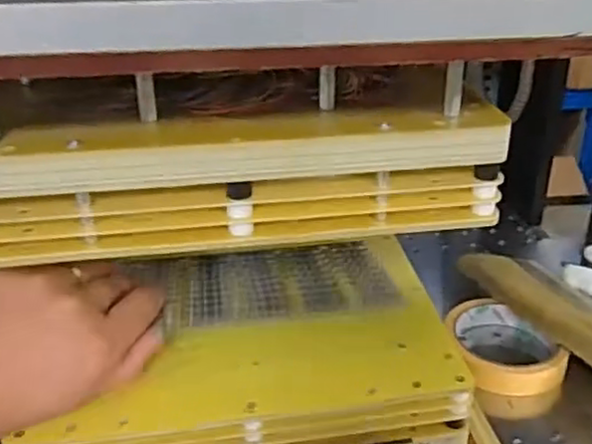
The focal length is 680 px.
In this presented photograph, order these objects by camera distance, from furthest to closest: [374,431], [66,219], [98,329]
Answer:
[374,431]
[98,329]
[66,219]

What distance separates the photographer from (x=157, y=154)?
294mm

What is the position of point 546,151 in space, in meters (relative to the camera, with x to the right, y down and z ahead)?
(0.253, -0.071, 0.679)

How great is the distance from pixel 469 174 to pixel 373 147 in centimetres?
4.9

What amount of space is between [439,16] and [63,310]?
213 mm

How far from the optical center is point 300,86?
0.318m

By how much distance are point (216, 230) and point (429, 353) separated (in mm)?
161

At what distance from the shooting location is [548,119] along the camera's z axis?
2.193 ft

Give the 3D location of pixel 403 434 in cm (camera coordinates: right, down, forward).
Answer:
(6.1, 12.1, 38.7)

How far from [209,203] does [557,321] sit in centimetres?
30.7

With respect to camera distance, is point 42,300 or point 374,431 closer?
point 42,300

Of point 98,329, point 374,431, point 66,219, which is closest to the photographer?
point 66,219

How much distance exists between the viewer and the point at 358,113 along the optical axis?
12.62 inches

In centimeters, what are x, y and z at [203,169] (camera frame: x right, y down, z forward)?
(-4.0, -2.3, 29.8)

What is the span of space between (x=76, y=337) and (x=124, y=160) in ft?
0.301

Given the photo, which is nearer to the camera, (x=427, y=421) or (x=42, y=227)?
(x=42, y=227)

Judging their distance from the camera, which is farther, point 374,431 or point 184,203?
point 374,431

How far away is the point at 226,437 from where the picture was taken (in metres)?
0.368

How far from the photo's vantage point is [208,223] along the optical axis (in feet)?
1.010

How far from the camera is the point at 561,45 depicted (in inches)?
10.19

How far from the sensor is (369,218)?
12.56 inches

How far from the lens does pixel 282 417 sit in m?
0.372
